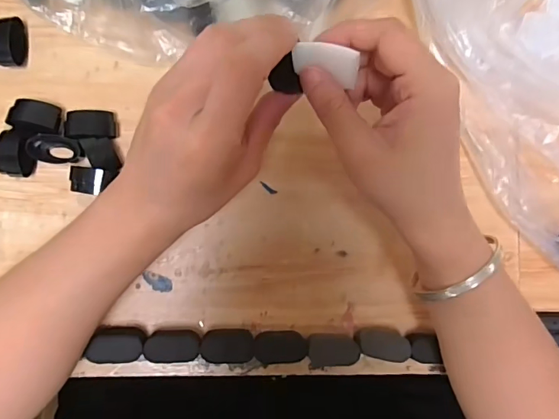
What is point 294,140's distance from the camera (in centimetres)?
32.6

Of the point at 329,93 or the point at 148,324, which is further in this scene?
the point at 148,324

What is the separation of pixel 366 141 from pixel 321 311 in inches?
6.12

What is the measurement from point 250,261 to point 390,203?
130mm

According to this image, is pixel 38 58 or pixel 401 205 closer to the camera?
pixel 401 205

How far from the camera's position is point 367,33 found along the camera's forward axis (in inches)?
8.40

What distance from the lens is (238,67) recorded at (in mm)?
182

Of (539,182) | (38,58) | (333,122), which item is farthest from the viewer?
(539,182)

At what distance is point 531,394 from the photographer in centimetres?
27.0

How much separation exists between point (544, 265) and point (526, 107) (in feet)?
0.415

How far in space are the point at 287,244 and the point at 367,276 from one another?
0.218 ft

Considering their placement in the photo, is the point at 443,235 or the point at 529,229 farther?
the point at 529,229

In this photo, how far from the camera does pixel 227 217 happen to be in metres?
0.322

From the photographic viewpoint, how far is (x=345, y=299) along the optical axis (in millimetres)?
332

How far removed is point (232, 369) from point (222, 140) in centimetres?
19.1

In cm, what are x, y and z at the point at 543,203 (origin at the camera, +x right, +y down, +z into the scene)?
(21.3, -0.5, 35.2)

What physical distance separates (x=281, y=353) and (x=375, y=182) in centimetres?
15.6

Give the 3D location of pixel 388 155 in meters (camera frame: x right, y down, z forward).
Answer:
(0.055, -0.027, 0.220)

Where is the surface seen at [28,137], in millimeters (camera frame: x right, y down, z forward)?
(-172, -50, 297)

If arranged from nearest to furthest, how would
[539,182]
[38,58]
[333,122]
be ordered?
[333,122], [38,58], [539,182]

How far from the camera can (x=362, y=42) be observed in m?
0.216

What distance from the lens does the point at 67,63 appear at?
0.315 metres

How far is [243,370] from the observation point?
32.0 centimetres
